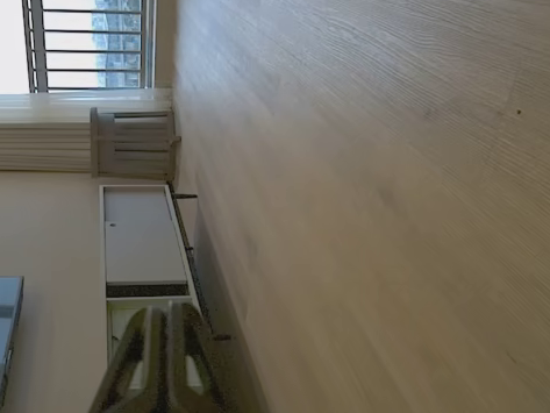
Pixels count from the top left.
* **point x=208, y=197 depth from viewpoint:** 2.7 m.
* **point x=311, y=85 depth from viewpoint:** 1.4 m.
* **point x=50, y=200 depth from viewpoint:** 3.3 m.
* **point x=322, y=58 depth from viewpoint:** 1.3 m.
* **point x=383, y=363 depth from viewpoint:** 1.1 m.
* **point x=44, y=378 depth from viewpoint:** 2.1 m.
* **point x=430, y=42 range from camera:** 0.9 m.
